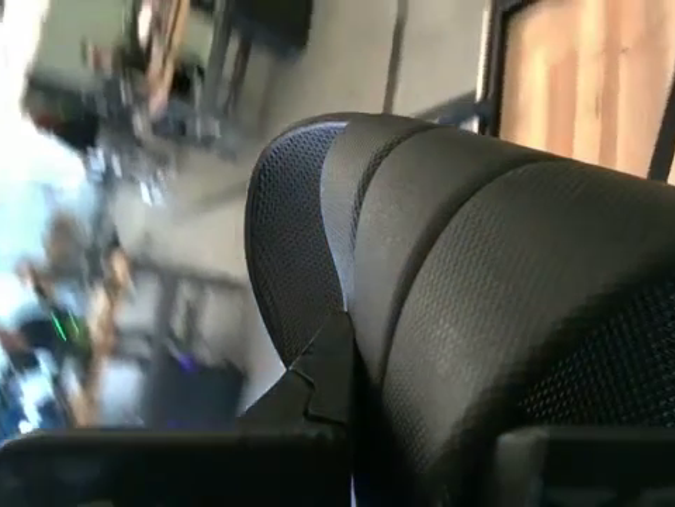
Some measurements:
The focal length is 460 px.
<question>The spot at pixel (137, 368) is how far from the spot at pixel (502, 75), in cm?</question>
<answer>approx. 290.0 cm</answer>
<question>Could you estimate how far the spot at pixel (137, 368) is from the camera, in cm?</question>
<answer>approx. 288.7 cm</answer>
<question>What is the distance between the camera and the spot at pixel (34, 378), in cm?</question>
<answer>approx. 307.3 cm</answer>
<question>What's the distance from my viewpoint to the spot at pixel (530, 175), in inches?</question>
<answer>approx. 3.1 in</answer>
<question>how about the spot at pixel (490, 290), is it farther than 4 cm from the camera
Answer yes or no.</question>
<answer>yes</answer>
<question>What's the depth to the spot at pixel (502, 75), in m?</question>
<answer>approx. 0.611 m</answer>
